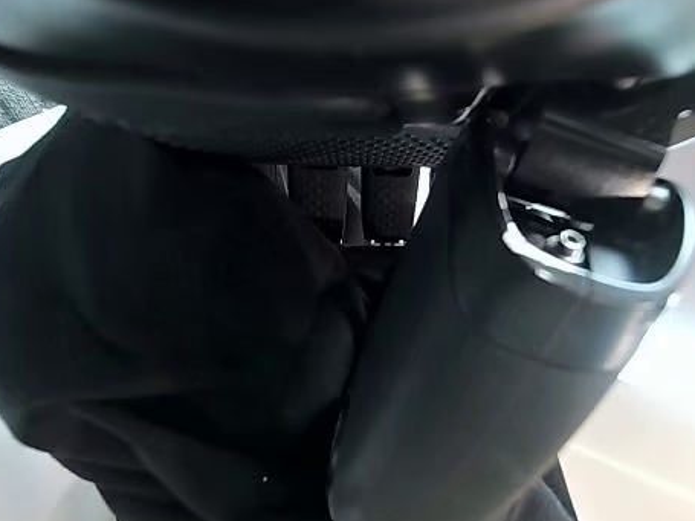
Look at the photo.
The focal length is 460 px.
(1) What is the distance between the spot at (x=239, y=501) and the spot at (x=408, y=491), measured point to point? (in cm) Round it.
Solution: It's about 3 cm.
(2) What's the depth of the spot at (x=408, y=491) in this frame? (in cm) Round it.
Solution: Close to 7 cm.
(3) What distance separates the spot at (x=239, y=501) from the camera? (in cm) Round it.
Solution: About 8 cm from the camera.
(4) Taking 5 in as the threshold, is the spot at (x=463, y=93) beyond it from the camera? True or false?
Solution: False
